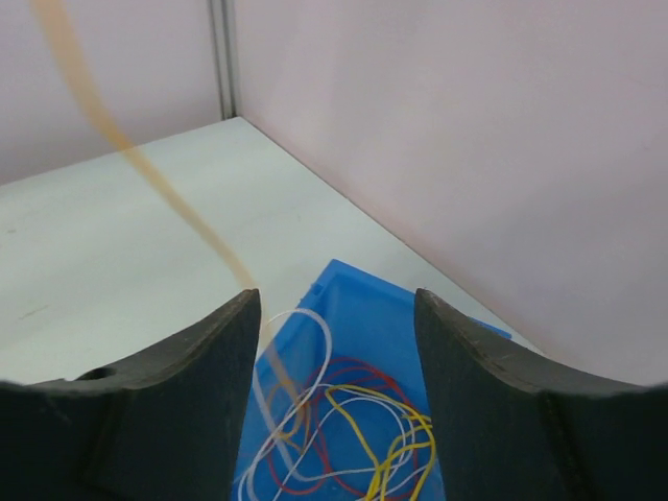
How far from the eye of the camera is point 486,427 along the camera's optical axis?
78 millimetres

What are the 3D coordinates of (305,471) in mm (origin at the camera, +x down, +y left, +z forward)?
(172, 26, 319)

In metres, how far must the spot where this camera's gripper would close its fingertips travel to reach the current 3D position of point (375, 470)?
0.22

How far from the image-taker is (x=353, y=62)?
47.6cm

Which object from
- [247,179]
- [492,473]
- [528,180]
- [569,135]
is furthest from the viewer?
[247,179]

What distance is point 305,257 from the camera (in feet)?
1.62

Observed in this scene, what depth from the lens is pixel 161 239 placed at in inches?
19.37

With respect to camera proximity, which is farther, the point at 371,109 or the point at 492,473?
the point at 371,109

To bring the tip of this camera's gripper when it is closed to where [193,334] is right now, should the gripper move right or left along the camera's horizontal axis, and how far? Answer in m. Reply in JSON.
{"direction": "left", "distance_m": 0.035}

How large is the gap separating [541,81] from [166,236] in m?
0.43

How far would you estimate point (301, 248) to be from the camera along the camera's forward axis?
0.50 metres

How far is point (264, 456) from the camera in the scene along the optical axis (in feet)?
1.05

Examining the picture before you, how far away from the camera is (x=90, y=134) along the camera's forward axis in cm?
62.1

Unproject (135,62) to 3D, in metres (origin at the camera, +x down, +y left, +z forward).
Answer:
(-0.286, 0.304, 0.604)

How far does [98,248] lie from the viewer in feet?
1.55

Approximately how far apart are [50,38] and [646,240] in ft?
2.31

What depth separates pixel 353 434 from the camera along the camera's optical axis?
34.3cm

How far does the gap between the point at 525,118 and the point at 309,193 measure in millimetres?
308

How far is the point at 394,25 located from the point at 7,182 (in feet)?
1.89

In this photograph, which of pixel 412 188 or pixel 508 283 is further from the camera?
pixel 412 188

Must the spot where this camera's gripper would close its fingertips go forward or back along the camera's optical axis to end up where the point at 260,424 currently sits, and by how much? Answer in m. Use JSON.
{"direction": "forward", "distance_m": 0.145}

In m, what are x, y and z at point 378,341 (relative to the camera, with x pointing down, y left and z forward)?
(0.079, -0.035, 0.364)

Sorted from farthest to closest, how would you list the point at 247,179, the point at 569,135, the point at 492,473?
the point at 247,179
the point at 569,135
the point at 492,473

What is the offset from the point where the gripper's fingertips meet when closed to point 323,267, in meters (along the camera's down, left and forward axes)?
(0.000, 0.017, 0.335)

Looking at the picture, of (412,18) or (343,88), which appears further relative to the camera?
(343,88)

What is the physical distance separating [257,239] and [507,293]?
0.30m

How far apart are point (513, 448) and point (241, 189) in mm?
548
